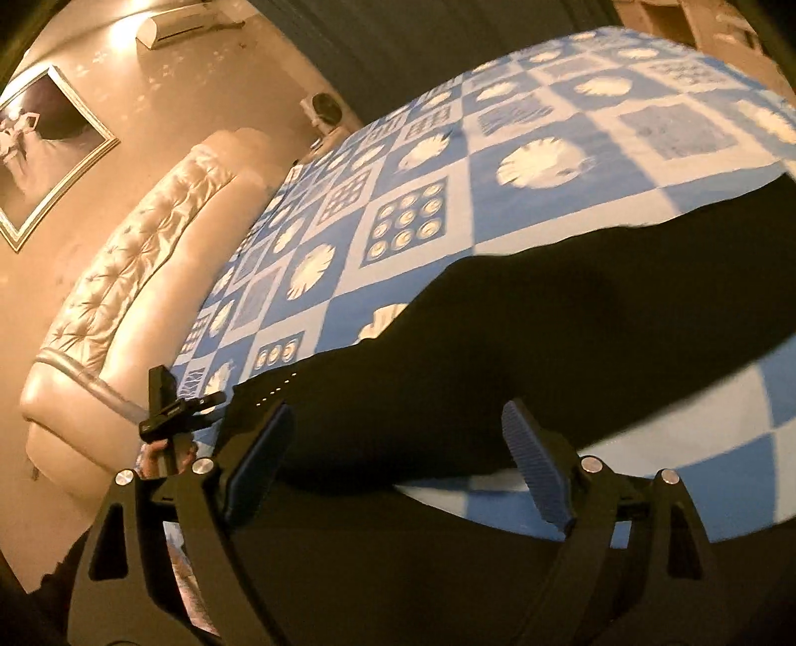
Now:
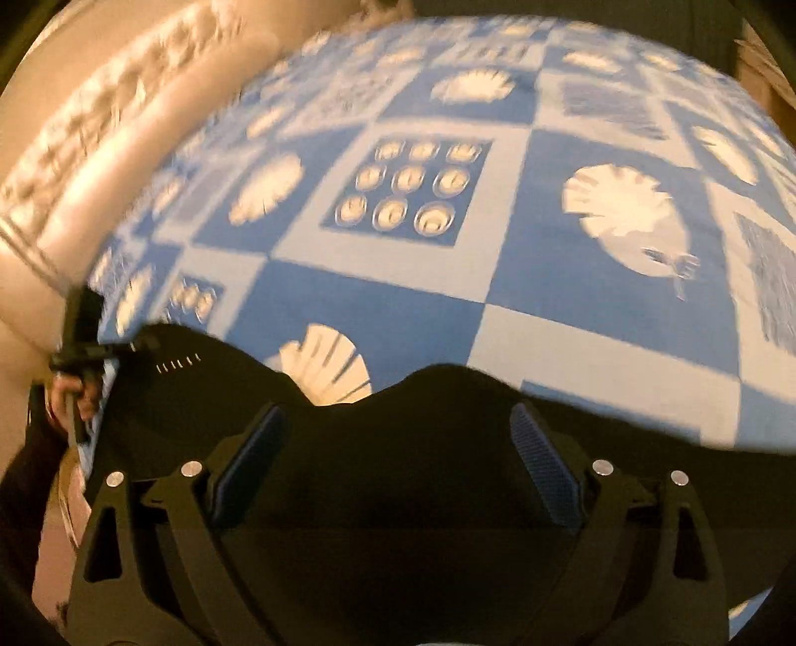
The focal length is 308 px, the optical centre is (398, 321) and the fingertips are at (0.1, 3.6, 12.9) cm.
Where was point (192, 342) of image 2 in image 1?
[286, 368]
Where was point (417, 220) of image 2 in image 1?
[419, 234]
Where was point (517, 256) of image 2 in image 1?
[483, 218]
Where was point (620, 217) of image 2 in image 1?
[536, 167]
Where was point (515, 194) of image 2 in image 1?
[470, 192]
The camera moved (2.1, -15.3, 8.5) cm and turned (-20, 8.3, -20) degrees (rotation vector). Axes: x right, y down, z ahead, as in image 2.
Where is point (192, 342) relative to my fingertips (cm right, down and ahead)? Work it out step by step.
Match in image 1: (286, 368)
Lens distortion: large, but it has little effect on this depth
Without the rotation = (286, 368) rotated by (20, -8.3, 20) degrees = (237, 206)
Disparity in y = 206 - 342 = -136 px
Pixels from centre = 206 - 321 = -115 px
Depth = (focal length × move down - pixels from centre × move ahead) / disparity = (308 × (-15.3) - (-115) × 8.5) / (-136) = (-4712.4 - (-977.5)) / (-136) = -3734.9 / (-136) = 27.5 cm
Right of the camera ≈ -22.1 cm
Down from the camera ≈ 2.3 cm
Offset = (right, down, depth) - fingertips = (-22.1, 2.3, 27.5) - (0.1, 3.6, 12.9) = (-22.2, -1.3, 14.6) cm
If I closed now, would that point be between the fingertips? no
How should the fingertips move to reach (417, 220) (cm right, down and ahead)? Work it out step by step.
Match in image 1: (419, 234)
Lens distortion: small
Without the rotation = (419, 234) rotated by (20, -8.3, 20) degrees = (429, 110)
Disparity in y = 110 - 220 = -110 px
Pixels from centre = 110 - 321 = -211 px
Depth = (focal length × move down - pixels from centre × move ahead) / disparity = (308 × (-15.3) - (-211) × 8.5) / (-110) = (-4712.4 - (-1793.5)) / (-110) = -2918.9 / (-110) = 26.5 cm
Right of the camera ≈ 1.7 cm
Down from the camera ≈ -9.0 cm
Offset = (right, down, depth) - fingertips = (1.7, -9.0, 26.5) - (0.1, 3.6, 12.9) = (1.6, -12.6, 13.6) cm
If I closed now, would that point be between the fingertips? no
